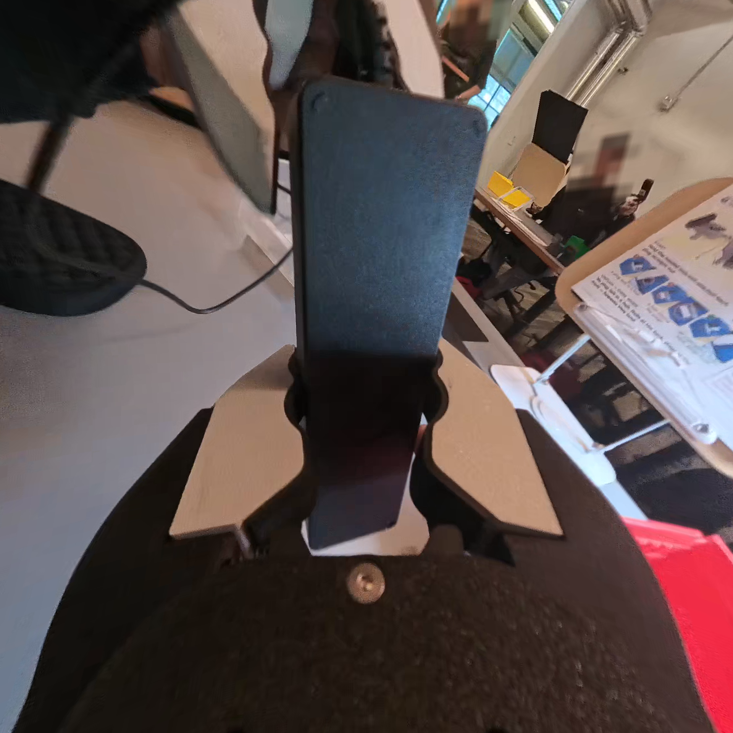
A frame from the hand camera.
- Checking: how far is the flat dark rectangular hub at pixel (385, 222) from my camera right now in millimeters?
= 77
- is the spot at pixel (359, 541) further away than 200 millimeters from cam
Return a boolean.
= True
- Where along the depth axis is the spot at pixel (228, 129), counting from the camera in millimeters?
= 87
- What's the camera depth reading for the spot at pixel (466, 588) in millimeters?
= 49
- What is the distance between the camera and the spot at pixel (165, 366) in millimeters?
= 267
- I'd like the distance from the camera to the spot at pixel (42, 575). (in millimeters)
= 163
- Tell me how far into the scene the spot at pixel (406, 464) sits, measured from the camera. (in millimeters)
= 121
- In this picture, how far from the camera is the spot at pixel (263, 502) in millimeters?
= 65
